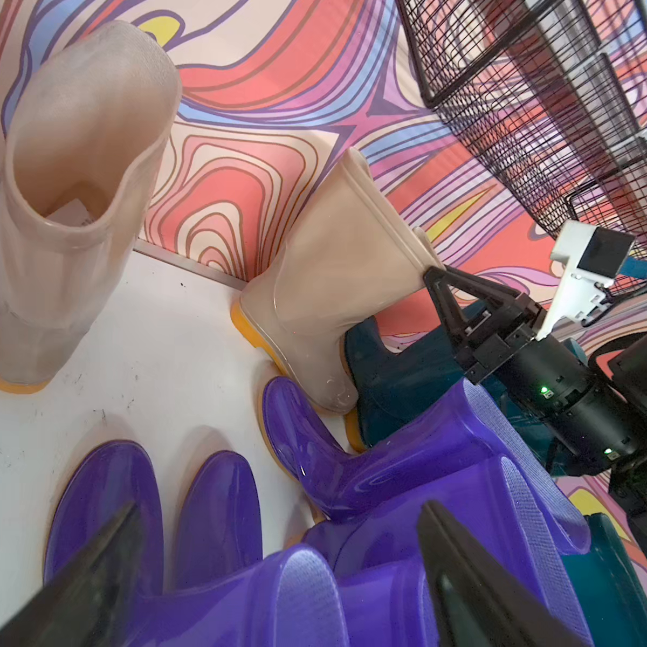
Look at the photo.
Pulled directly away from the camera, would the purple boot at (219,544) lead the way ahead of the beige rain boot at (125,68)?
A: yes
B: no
A

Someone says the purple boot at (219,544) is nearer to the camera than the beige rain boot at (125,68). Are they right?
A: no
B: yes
A

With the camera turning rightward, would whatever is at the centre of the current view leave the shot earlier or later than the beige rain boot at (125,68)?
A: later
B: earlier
A

